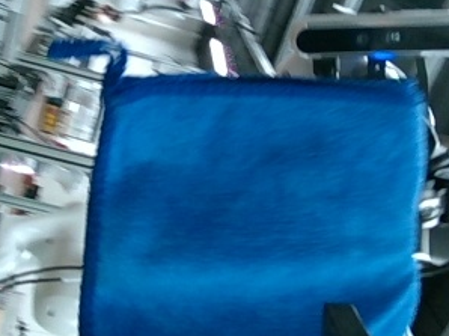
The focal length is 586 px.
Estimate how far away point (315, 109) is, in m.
0.19
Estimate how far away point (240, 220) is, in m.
0.19
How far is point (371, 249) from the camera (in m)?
0.20
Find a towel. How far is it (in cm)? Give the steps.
Pixel: (249, 229)
Edges: (86, 229), (415, 251)
Size in the image = sqrt((415 - 86)^2 + (251 - 229)^2) = 330 px
Real size: about 11.1 cm
Distance from the camera = focal length * real size / size in the image = 586 * 11.1 / 330 = 19.7 cm
